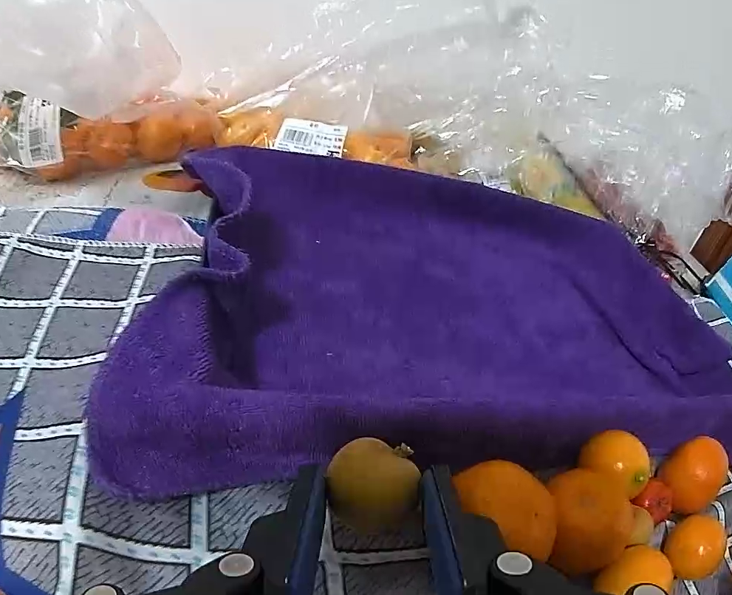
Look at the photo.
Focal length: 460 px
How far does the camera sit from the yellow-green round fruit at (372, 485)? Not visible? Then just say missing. 10.8 centimetres, roughly.
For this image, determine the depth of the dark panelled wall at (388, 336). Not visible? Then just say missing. missing
